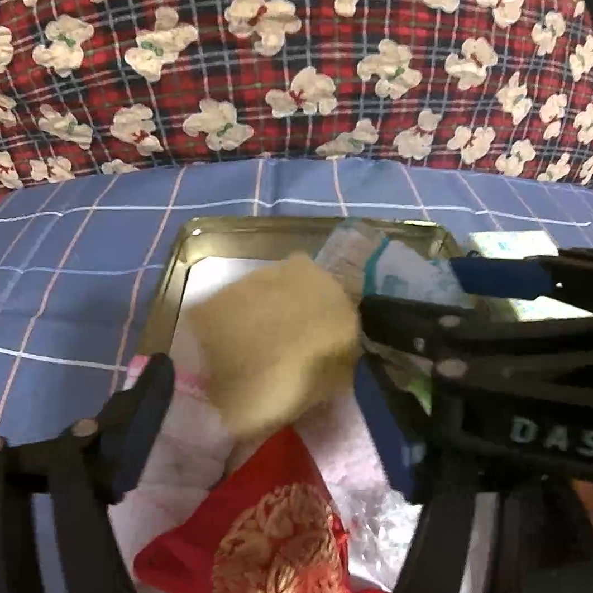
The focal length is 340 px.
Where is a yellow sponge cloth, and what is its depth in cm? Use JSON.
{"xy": [277, 335], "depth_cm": 13.8}
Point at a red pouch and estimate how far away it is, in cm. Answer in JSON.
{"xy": [261, 547], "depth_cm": 8.1}
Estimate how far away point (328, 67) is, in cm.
30.1
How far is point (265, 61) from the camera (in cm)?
29.4
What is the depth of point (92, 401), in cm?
18.9
